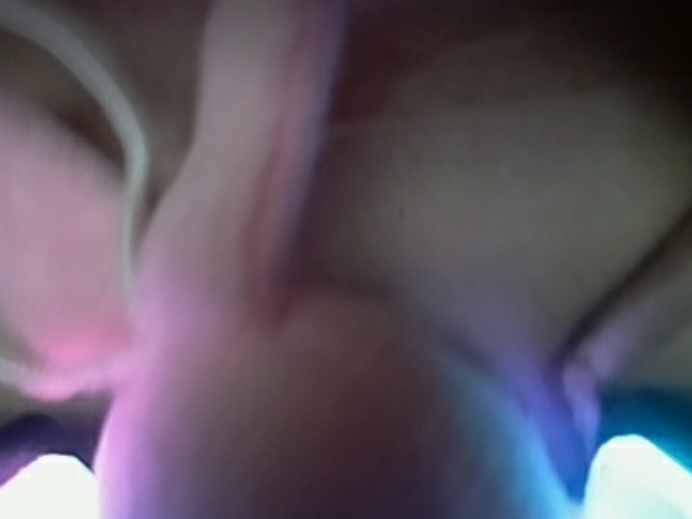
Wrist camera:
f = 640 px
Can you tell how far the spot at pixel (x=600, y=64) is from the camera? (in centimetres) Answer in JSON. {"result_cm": 7.1}
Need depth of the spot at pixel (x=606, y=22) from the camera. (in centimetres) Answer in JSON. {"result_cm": 7.0}
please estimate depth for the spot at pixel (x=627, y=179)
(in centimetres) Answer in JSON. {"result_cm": 7.4}
